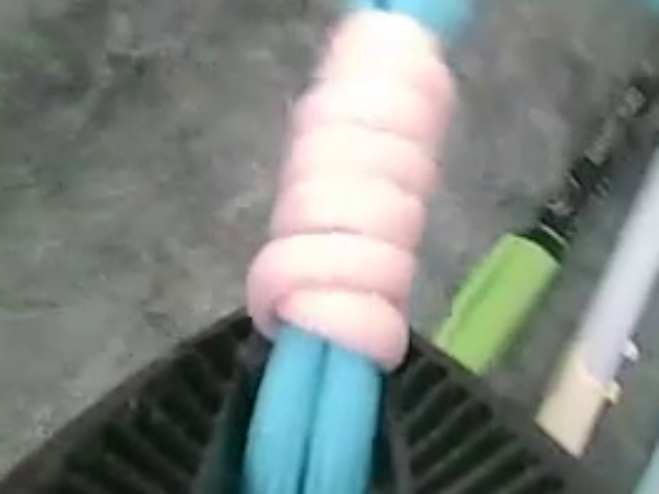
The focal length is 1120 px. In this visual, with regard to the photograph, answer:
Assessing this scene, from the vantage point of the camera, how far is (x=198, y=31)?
0.270m

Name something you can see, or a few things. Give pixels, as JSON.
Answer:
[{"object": "blue cord", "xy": [310, 460]}]

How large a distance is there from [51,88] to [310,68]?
6.1 cm

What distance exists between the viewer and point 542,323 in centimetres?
28.1

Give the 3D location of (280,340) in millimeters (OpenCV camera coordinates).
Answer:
(-5, 10, 120)

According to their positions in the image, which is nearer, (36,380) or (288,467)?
(288,467)

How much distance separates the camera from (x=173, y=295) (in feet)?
0.859

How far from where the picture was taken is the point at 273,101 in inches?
10.70

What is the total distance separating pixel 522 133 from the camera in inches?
11.24

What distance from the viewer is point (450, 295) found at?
276mm

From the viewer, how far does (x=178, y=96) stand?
267 mm

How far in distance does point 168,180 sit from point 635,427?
0.131 meters

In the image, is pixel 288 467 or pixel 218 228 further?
pixel 218 228

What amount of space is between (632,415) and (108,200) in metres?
0.139

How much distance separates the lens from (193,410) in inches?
4.50

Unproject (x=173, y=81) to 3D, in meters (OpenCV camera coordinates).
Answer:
(-0.037, -0.039, 0.267)
